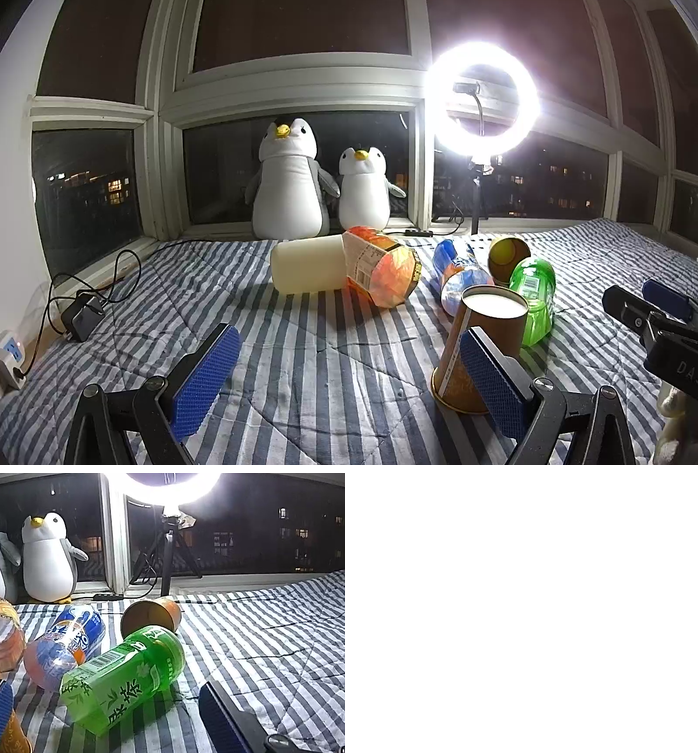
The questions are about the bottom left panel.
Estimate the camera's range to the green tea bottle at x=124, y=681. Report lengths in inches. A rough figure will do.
9 inches
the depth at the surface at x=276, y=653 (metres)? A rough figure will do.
0.36 metres
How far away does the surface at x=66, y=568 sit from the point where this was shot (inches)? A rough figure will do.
23 inches
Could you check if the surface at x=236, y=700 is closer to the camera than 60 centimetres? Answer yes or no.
Yes
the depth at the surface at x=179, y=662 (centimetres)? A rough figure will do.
28 centimetres
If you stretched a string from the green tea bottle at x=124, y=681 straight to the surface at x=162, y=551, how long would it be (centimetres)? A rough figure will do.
45 centimetres
